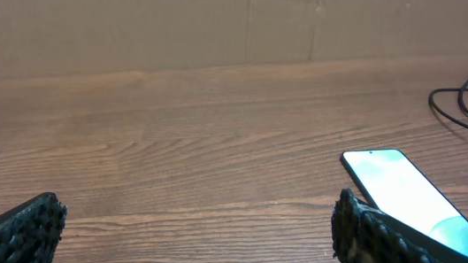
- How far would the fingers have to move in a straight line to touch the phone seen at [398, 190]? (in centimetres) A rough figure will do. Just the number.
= 30
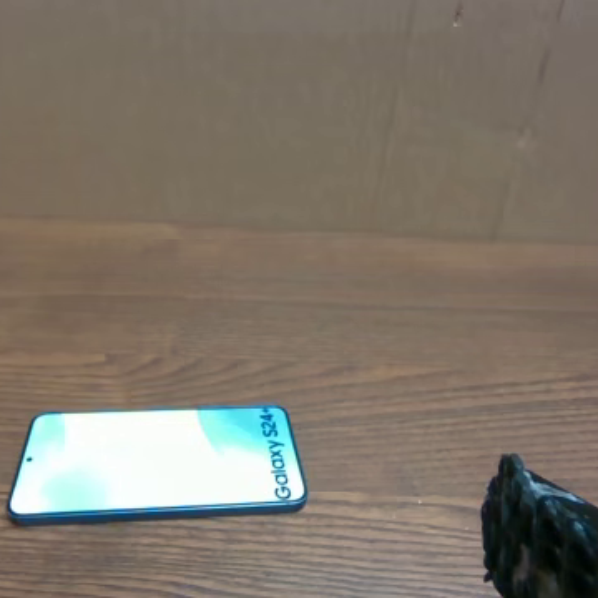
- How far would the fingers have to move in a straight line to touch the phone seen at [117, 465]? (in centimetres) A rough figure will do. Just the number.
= 22
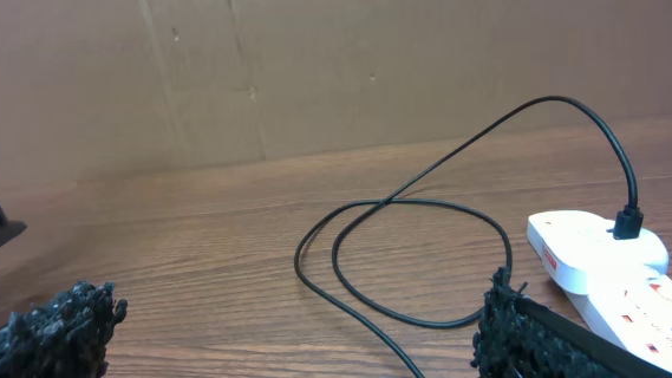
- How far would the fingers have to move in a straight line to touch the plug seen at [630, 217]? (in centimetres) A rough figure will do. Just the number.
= 29
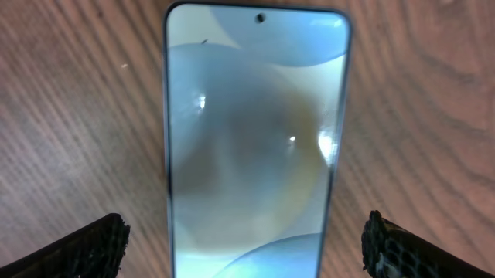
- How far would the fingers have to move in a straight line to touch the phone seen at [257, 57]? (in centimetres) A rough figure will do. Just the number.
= 7
